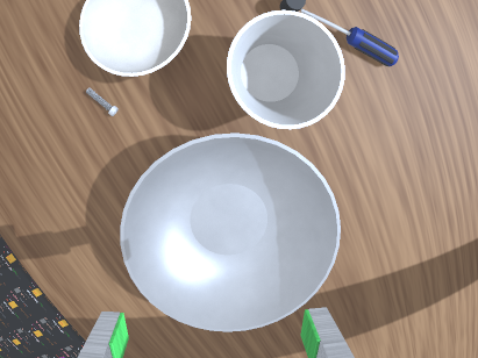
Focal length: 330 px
Across and up/down, how far is the cup at (x=285, y=69) from where the TCP is pointing? (Unit: millimetres)
64 millimetres right and 124 millimetres up.
Which way and how far, horizontally and vertically, to line the fingers up with the cap at (x=293, y=1)? (Unit: millimetres)
66 millimetres right and 181 millimetres up.
Is the pointing axis of your fingers within 25 millimetres of the bowl at (x=230, y=231)? Return a boolean.
False
Along the gripper's forward direction, how far do the fingertips have left to the screwdriver at (x=365, y=42)? (Unit: millimetres)
Approximately 162 millimetres.
Determine if the end effector, advanced 100 millimetres along its pointing direction, would still be short of the cup at (x=285, y=69). Return a boolean.
True
pointing at the bowl at (x=134, y=28): required horizontal and vertical move
(Unit: millimetres)
70 millimetres left and 162 millimetres up.
How much farther forward along the approach axis is the bolt at (x=102, y=102) than the fingertips? (Unit: millimetres)
Approximately 176 millimetres.
